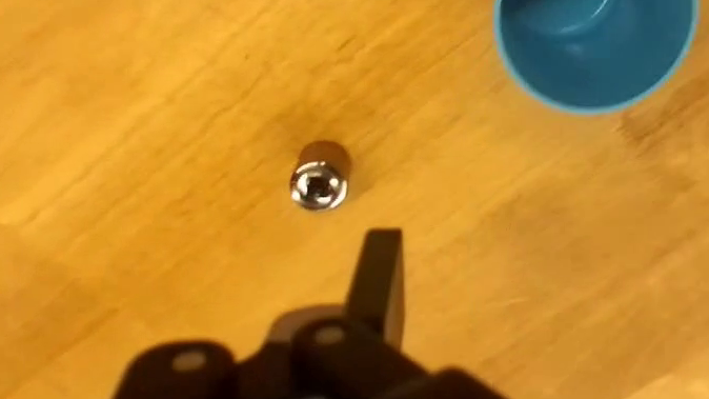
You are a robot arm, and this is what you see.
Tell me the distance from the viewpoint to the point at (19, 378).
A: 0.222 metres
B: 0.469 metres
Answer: B
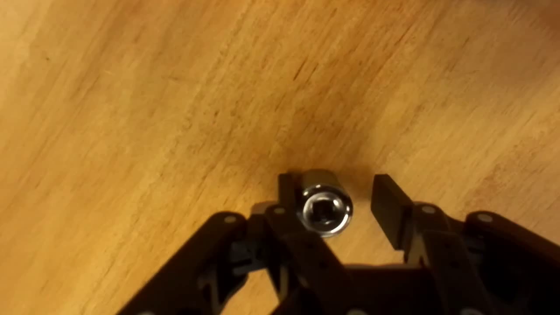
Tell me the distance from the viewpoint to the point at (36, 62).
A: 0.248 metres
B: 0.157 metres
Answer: B
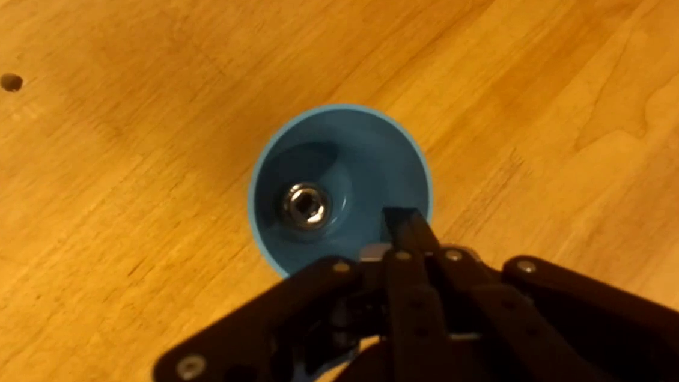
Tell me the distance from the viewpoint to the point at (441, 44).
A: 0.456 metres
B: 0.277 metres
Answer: B
